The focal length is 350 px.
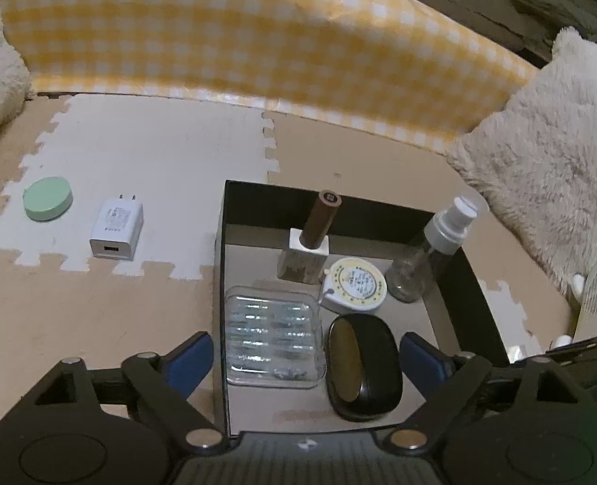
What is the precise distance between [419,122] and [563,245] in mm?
306

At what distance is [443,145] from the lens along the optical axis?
563 mm

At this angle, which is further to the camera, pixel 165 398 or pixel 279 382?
pixel 279 382

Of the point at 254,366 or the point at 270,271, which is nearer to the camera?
the point at 254,366

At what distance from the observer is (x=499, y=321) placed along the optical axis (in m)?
0.335

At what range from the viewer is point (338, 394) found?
0.214m

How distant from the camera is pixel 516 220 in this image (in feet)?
1.488

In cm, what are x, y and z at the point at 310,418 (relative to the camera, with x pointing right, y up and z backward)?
(0.7, -12.0, -21.5)

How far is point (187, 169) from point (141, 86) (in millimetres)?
198

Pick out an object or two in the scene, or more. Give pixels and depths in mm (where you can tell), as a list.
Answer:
- clear spray bottle (432, 252)
- clear plastic case (272, 338)
- green round disc (48, 199): 253 mm
- black mouse (363, 375): 216 mm
- yellow checked barrier (237, 34): 375 mm
- brown-capped bottle (312, 243): 260 mm

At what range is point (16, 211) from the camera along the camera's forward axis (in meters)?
0.247

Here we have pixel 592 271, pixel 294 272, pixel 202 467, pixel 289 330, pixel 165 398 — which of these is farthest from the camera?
pixel 592 271

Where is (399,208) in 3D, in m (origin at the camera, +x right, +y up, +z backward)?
(0.086, 0.029, -0.289)

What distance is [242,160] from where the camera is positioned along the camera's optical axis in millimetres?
386

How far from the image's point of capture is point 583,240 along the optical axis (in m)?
0.377

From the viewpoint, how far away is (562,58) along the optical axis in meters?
0.394

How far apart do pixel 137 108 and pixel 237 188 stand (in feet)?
0.883

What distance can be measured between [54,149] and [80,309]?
219 mm
